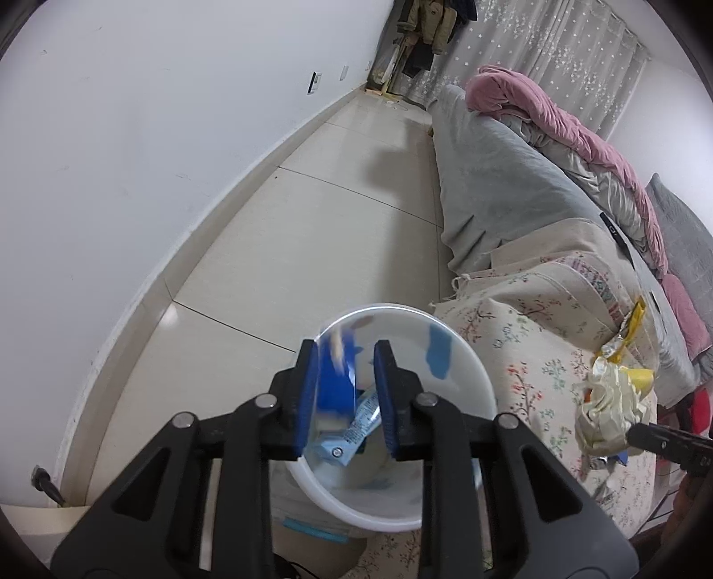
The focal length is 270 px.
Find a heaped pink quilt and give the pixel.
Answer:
(570, 129)

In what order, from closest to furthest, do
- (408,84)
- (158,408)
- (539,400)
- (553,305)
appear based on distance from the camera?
(539,400) < (553,305) < (158,408) < (408,84)

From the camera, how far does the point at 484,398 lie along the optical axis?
20.9 cm

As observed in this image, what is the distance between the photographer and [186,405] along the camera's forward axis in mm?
378

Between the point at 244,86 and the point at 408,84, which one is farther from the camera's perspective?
the point at 408,84

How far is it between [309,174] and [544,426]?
912 mm

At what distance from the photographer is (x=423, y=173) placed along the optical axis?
116.1 cm

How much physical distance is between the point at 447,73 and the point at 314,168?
2044 millimetres

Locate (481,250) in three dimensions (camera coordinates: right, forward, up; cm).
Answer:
(28.1, 51.9, 6.2)

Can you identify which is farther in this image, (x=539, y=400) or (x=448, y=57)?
(x=448, y=57)

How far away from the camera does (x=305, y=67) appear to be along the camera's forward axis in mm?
679

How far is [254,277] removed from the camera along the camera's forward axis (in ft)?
1.893

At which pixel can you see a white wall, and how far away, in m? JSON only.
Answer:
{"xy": [133, 133], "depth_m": 0.238}

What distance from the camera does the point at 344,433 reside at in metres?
0.240

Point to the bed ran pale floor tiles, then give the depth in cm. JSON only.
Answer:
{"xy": [311, 232], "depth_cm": 71.1}

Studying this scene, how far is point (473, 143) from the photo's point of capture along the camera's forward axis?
71.1 cm

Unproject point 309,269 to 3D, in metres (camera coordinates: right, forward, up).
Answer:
(-0.085, 0.633, 0.026)

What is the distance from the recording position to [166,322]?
450 mm

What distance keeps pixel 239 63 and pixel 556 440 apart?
0.738m

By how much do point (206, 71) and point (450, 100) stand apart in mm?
1255
